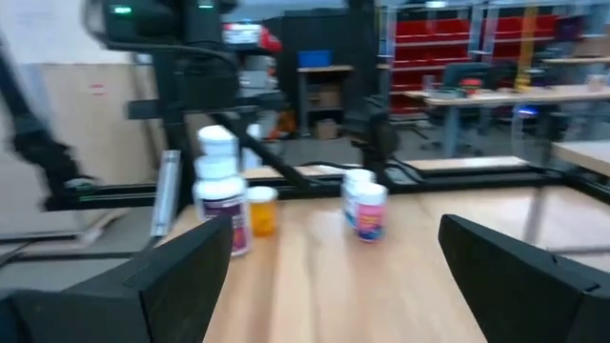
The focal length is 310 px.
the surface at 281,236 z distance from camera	46.4 cm.
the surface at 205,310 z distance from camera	8.4 cm.
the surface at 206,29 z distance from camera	34.5 cm.
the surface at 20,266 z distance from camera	180.5 cm.
